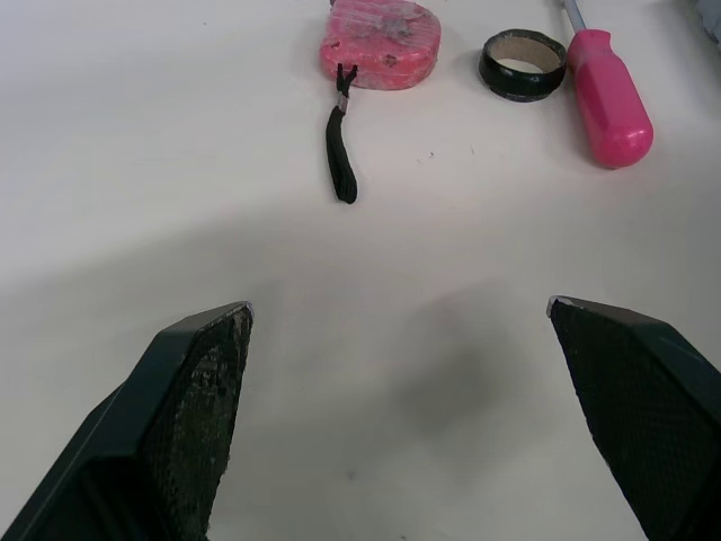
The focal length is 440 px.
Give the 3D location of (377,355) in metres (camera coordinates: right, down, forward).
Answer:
(0.004, 0.022, 0.122)

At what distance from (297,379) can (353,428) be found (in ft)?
0.062

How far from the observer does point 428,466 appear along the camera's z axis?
4.27 inches

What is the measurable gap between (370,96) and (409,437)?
5.27 inches

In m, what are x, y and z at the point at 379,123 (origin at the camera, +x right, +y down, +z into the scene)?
(0.006, -0.058, 0.172)

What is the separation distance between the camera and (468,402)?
116mm

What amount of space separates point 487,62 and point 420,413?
148 mm

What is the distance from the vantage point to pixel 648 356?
69 mm

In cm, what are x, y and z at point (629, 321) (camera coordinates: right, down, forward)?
(4.6, 0.8, 7.7)

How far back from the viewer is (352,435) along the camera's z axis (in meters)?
0.111

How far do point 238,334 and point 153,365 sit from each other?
0.093 feet

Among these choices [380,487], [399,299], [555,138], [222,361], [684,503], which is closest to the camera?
[684,503]

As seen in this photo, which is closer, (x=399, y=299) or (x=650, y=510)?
(x=650, y=510)

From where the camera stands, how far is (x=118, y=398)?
61 mm

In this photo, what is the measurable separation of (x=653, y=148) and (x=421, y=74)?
96mm

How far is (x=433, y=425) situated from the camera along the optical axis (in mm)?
113

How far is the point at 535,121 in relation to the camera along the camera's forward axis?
0.177 meters

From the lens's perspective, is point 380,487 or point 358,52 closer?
point 380,487

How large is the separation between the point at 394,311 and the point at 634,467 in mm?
69

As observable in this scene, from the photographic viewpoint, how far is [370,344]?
4.86 inches

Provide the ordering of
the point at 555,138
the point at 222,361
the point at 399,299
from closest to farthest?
the point at 222,361
the point at 399,299
the point at 555,138

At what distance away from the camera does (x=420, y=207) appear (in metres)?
0.150

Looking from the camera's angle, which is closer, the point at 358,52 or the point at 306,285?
the point at 306,285
